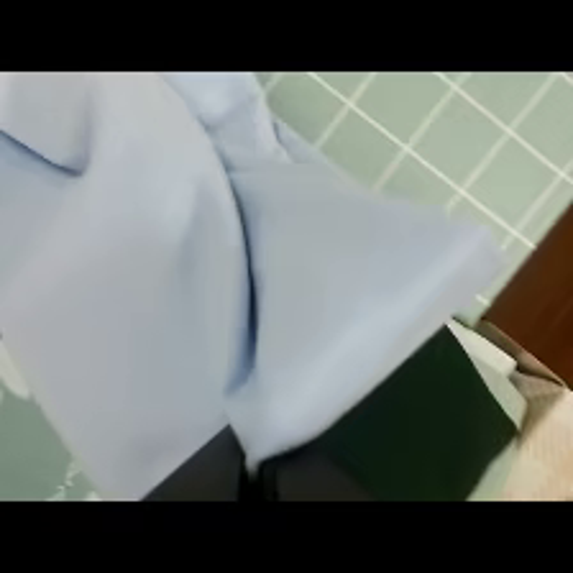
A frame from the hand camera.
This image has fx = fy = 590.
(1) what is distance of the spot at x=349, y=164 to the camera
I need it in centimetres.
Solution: 41.8
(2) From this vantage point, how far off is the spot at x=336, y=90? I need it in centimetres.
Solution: 41.3
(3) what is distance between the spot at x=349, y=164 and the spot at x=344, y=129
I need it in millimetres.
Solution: 25
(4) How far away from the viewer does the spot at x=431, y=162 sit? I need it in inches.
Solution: 16.7
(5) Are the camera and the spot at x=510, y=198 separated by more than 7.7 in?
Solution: yes
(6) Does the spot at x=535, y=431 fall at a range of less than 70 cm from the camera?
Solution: yes
